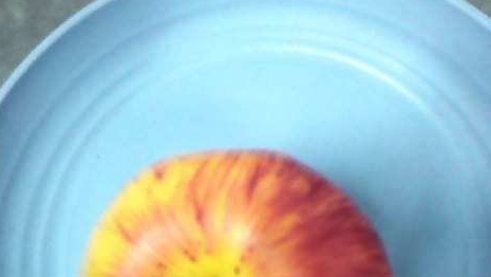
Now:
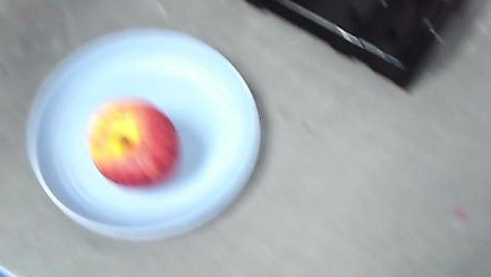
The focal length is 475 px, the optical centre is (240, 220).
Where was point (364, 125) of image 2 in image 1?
out of view
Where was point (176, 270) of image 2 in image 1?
out of view
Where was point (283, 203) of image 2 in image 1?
out of view
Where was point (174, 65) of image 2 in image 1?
[306, 29]
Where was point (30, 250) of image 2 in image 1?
out of view
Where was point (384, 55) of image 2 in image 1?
out of view
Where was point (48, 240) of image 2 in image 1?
out of view
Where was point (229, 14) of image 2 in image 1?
out of view
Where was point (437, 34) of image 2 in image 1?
out of view
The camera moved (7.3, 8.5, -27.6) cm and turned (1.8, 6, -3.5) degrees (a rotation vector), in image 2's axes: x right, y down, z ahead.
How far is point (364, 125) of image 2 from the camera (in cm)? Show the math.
Match in image 1: out of view, so can't triangulate
Depth ≈ 44.5 cm
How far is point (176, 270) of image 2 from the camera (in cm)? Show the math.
Match in image 1: out of view, so can't triangulate
Depth ≈ 40.6 cm
